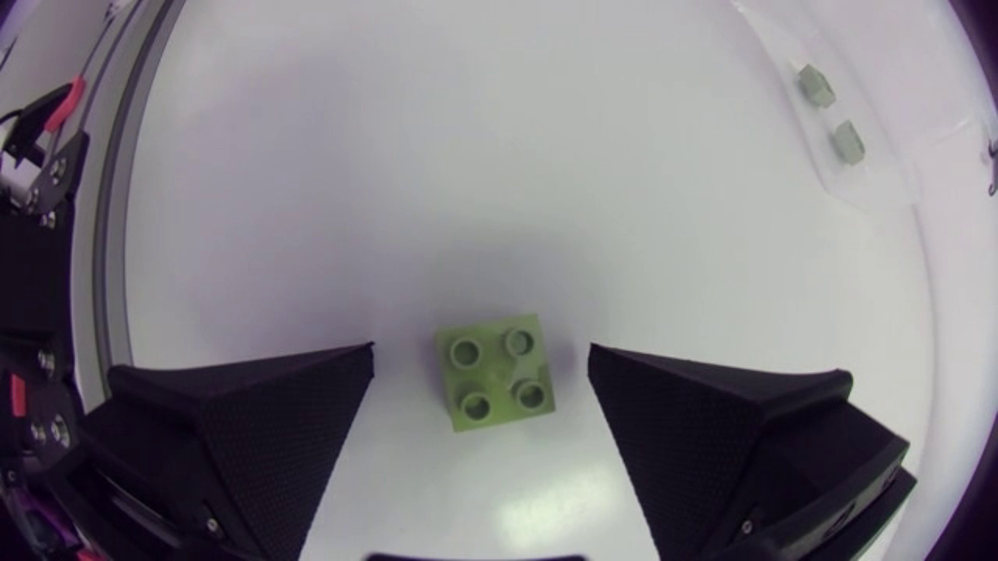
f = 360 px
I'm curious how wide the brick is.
~3.2 cm.
